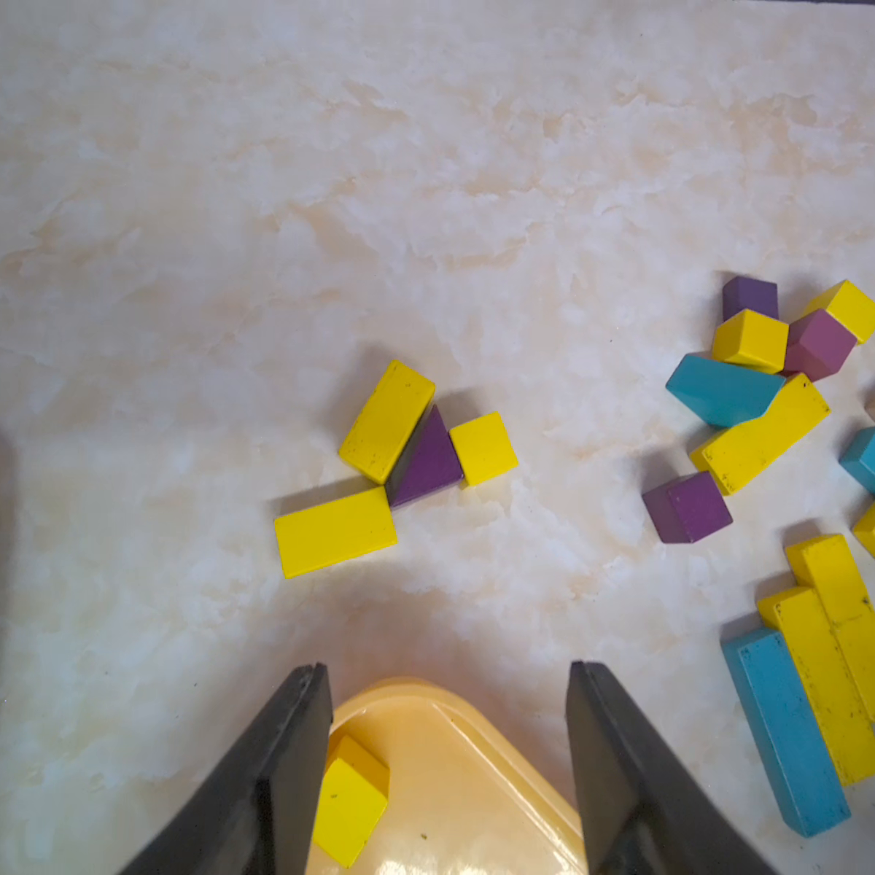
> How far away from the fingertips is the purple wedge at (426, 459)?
That's about 0.165 m.
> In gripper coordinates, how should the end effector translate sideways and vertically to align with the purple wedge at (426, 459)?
Go 0.009 m to the left and 0.046 m down.
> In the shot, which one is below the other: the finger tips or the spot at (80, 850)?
In the shot, the spot at (80, 850) is below the finger tips.
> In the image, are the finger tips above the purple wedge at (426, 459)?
No.
